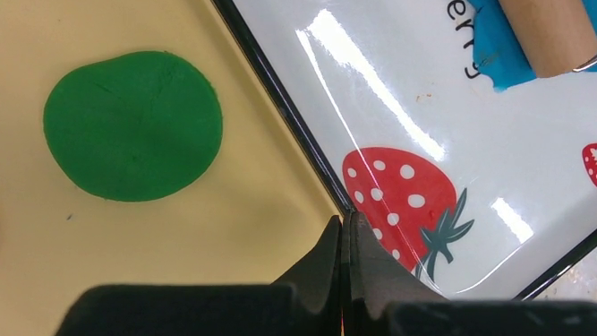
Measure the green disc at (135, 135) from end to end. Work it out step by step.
Real size: about 5.7 cm
Edge pixels: (115, 58), (153, 199)
Size in the image = sqrt((153 - 115)^2 + (199 - 58)^2) = 146 px
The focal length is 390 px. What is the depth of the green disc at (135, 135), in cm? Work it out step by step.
Depth = focal length * real size / size in the image = 390 * 5.7 / 146 = 15.2 cm
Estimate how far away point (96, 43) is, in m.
0.148
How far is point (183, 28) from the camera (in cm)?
15.6
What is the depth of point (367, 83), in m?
0.184
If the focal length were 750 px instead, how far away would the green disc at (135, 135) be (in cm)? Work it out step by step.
Depth = focal length * real size / size in the image = 750 * 5.7 / 146 = 29.3 cm
